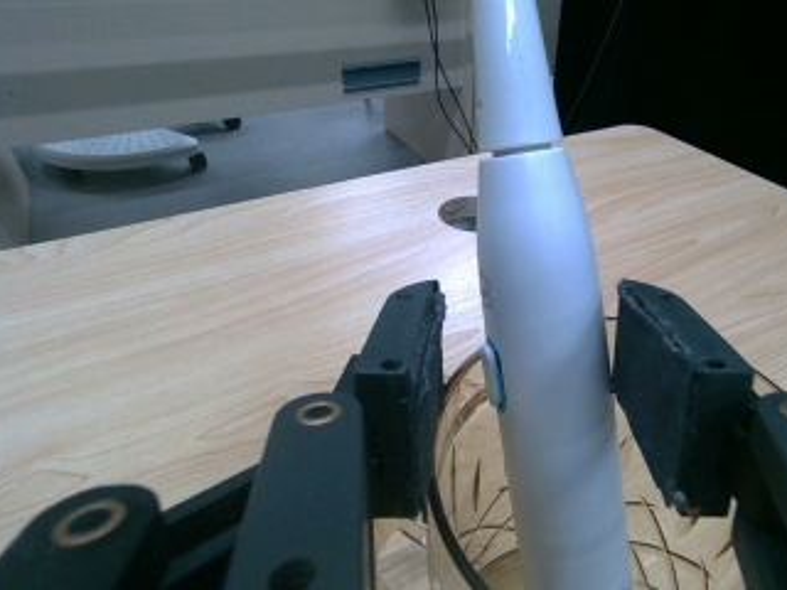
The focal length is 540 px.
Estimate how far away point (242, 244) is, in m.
0.321
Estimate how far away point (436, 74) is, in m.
1.428
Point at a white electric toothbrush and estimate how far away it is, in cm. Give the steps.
Pixel: (544, 352)
Edges: (483, 302), (598, 289)
Apparent size = √((598 - 483)² + (302 - 289)²) = 116 px
Real size ≈ 2.0 cm
Depth = focal length · real size / apparent size = 540 · 2.0 / 116 = 9.3 cm
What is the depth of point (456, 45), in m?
1.405
